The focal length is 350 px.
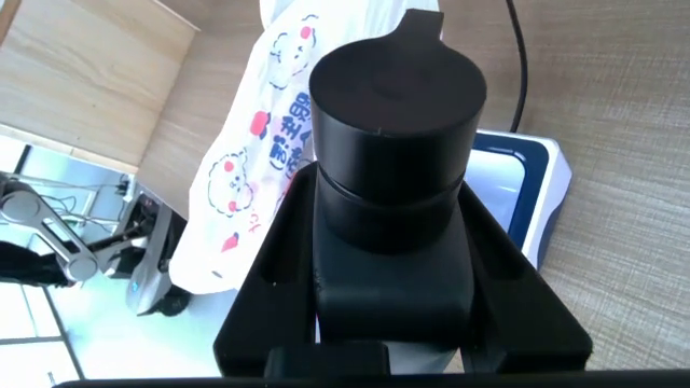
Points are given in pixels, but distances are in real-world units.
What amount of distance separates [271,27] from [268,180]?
16.7cm

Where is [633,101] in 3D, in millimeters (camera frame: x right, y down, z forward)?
(211, -66, 254)

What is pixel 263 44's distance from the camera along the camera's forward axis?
1.257 ft

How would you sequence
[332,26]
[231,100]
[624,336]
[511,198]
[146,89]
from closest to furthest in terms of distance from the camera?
[624,336]
[511,198]
[332,26]
[231,100]
[146,89]

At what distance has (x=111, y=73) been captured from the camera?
2.116 feet

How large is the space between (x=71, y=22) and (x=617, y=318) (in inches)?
32.18

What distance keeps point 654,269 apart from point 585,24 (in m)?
0.199

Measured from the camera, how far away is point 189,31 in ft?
2.324

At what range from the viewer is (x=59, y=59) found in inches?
23.09

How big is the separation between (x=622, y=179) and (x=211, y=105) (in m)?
0.560

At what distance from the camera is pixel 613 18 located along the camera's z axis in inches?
10.83

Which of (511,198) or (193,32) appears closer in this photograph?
(511,198)

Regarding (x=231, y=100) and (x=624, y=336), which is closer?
(x=624, y=336)

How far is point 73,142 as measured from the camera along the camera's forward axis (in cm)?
63.6

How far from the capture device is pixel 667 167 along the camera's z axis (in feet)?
0.767

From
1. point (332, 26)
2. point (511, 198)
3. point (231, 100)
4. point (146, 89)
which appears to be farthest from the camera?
point (146, 89)

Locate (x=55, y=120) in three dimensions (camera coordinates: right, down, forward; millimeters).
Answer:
(-506, -126, 606)

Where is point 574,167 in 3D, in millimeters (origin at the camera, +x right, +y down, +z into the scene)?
(175, -19, 266)

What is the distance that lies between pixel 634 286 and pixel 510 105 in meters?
0.165

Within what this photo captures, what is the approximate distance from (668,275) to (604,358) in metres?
0.067

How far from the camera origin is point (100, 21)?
60.9 centimetres

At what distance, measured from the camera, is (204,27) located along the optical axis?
0.686 metres

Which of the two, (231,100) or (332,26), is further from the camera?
(231,100)
